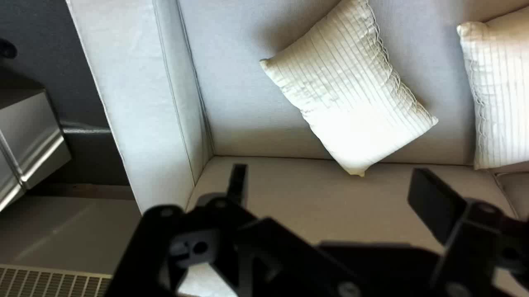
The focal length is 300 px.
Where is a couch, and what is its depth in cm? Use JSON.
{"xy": [203, 116], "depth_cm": 93.9}
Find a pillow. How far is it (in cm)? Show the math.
Position in the image: (337, 78)
Opposite edges: (310, 29), (399, 148)
Size in the image = √((399 − 310)² + (148 − 29)²) = 149 px
Actual size ≈ 37.2 cm
Distance = focal length × actual size / size in the image = 300 × 37.2 / 149 = 74.9 cm
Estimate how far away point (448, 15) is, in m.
0.699
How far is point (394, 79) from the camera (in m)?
0.705
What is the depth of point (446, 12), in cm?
69.6
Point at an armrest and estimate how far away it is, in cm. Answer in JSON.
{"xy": [131, 33], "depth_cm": 75.3}
